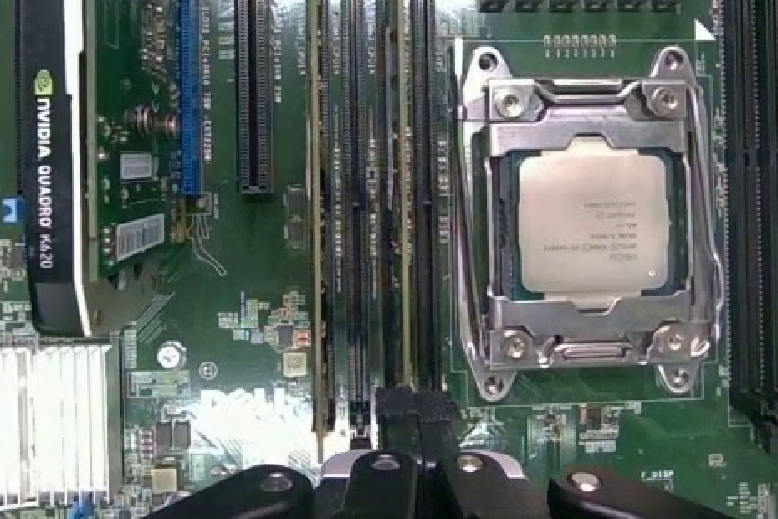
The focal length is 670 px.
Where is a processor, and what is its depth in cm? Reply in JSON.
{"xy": [588, 223], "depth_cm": 18.9}
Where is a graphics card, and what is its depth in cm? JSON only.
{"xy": [47, 91], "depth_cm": 12.2}
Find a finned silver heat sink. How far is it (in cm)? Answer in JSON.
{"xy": [29, 422], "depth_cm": 17.9}
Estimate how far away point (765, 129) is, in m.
0.20
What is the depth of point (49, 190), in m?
0.12
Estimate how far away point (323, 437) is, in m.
0.19
